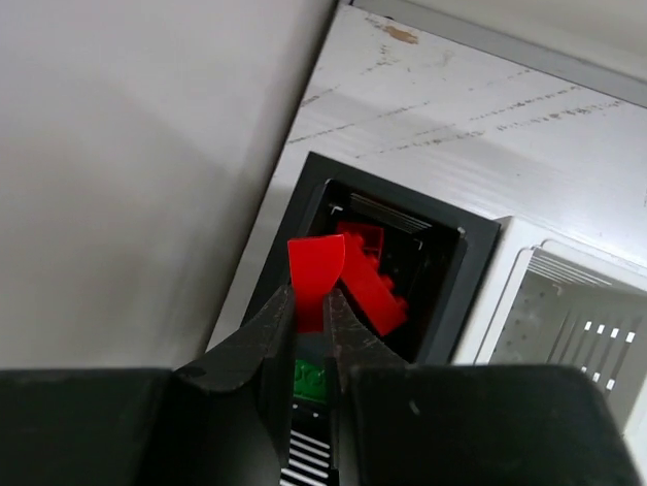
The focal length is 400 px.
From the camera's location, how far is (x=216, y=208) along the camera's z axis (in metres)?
0.282

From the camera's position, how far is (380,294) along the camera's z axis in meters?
0.237

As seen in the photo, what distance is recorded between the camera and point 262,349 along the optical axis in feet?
0.287

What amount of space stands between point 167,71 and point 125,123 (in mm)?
31

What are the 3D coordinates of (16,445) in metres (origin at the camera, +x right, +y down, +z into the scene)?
(-0.023, 0.015, 0.030)

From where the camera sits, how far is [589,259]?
201 millimetres

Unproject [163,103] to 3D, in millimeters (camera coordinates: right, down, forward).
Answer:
(-68, -59, 172)

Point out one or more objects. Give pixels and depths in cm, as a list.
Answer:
- black bin (461, 245): 20.5 cm
- red lego (313, 267): 13.5 cm

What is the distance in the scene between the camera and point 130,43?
0.471 feet

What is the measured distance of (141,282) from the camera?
0.214 meters

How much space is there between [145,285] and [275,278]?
73mm

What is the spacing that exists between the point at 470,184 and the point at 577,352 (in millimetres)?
149

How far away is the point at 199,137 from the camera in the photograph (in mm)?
217

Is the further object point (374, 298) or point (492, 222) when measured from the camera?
point (374, 298)

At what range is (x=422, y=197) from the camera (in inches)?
8.15

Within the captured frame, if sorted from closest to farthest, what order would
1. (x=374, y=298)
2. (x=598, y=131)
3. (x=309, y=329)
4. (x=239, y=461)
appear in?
(x=239, y=461) < (x=309, y=329) < (x=374, y=298) < (x=598, y=131)

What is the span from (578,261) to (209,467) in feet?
0.683

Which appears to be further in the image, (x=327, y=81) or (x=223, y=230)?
(x=327, y=81)
